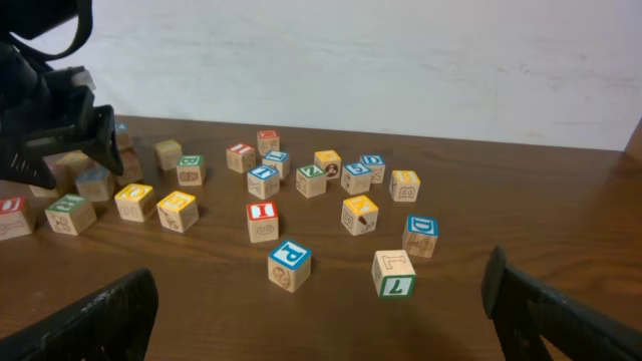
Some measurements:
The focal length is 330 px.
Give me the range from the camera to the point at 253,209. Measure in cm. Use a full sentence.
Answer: The estimated depth of the point at 253,209 from the camera is 34.8 centimetres.
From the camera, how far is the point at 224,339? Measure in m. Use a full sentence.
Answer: The point at 224,339 appears at a camera distance of 0.255 metres.
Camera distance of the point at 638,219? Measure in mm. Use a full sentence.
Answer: The camera sees the point at 638,219 at a depth of 429 millimetres.
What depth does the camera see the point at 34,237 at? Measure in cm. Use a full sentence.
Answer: Seen from the camera, the point at 34,237 lies at a depth of 33.7 centimetres.
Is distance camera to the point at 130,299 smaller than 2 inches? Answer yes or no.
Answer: No
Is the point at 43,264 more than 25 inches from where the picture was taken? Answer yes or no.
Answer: No
